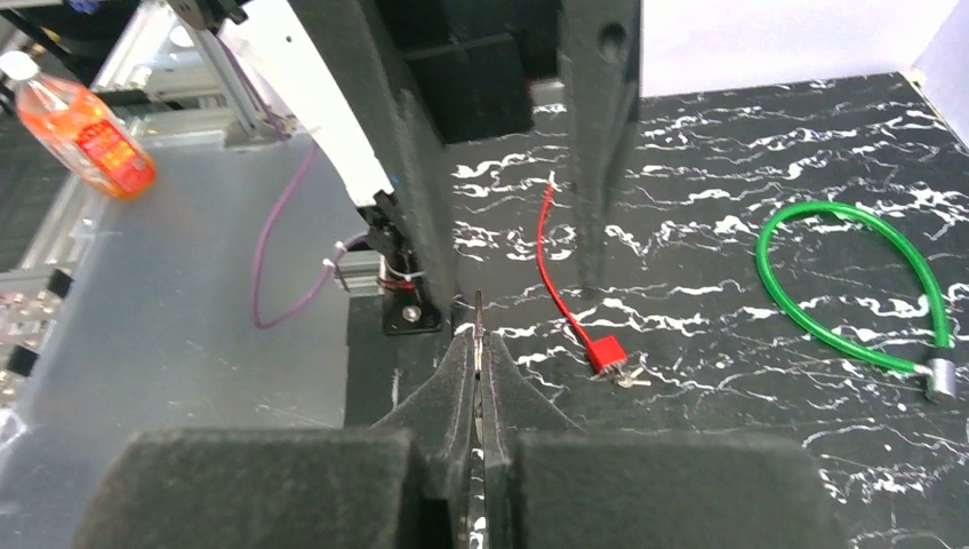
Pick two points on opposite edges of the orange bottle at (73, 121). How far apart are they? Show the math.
Physical span: about 8.7 cm
Endpoints: (48, 148), (97, 98)
Span in the image = sqrt((97 - 48)^2 + (148 - 98)^2) = 70 px
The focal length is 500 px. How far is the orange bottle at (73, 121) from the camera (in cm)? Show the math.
Depth = focal length * physical span / span in the image = 500 * 8.7 / 70 = 62.1 cm
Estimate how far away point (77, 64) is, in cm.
117.6
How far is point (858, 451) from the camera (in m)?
0.47
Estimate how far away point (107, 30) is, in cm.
102.9
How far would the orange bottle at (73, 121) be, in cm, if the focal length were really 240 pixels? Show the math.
Depth = focal length * physical span / span in the image = 240 * 8.7 / 70 = 29.8 cm
